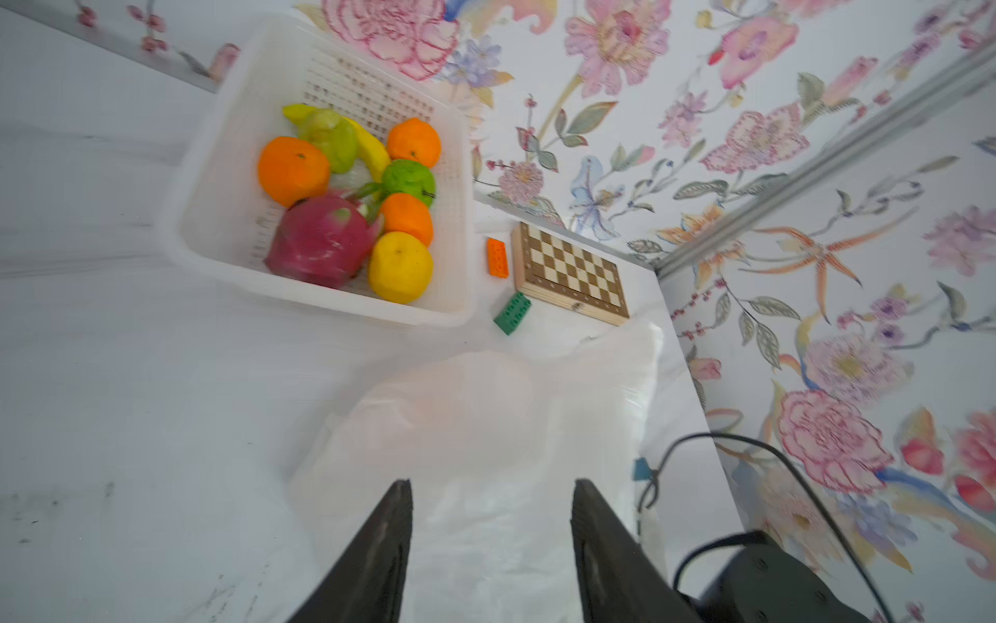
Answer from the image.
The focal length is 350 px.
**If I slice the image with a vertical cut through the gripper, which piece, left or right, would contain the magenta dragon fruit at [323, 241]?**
left

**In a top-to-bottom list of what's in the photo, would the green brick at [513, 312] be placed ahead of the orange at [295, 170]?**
no

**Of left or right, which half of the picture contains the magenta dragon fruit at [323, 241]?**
left

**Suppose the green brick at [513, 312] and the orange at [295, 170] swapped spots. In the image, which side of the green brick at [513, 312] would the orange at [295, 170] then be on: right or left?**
right

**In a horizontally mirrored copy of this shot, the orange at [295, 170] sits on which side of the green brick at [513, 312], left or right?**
right

